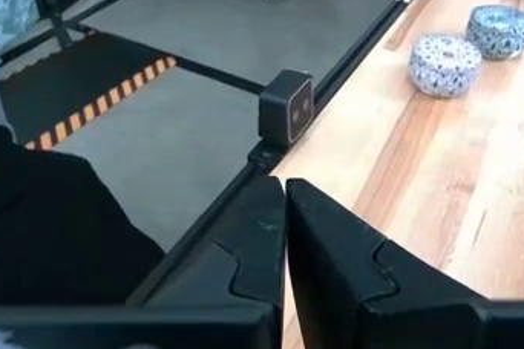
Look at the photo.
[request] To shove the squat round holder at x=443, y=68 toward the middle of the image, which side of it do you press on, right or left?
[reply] right
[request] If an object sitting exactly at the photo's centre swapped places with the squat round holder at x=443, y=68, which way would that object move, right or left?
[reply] right
